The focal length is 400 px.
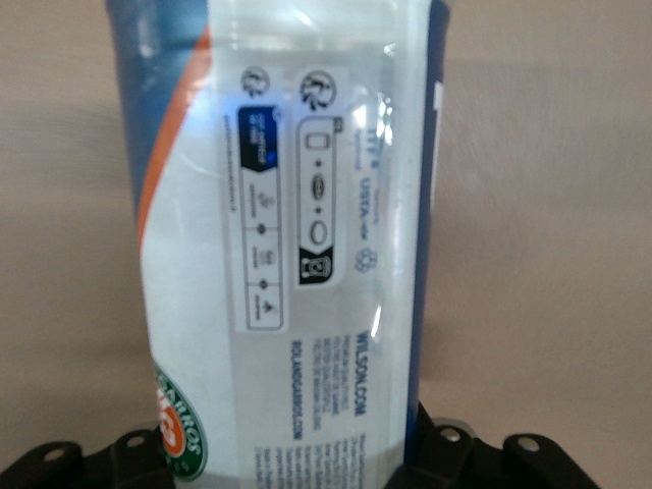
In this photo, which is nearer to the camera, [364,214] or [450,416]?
[364,214]

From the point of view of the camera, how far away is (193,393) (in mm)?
83

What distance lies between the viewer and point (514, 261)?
0.169 metres

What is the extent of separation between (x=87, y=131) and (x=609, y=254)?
227mm

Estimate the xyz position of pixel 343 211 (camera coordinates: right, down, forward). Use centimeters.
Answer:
(0.3, -0.7, 7.6)

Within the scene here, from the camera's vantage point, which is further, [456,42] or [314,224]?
[456,42]

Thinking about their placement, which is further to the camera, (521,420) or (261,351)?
(521,420)

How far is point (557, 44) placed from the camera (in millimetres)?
147

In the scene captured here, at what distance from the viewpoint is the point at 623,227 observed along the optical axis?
0.163 metres

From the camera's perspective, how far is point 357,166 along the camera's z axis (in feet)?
0.246

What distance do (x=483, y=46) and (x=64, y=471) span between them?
188mm

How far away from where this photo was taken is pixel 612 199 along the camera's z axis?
0.160m

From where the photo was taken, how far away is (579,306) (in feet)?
0.565

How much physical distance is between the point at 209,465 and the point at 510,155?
0.149m

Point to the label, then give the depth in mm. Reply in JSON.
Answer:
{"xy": [295, 233], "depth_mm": 76}

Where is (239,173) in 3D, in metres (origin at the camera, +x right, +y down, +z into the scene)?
(-0.016, -0.013, 0.072)

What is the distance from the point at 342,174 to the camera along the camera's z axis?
0.074 m

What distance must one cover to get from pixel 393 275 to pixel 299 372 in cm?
2.8
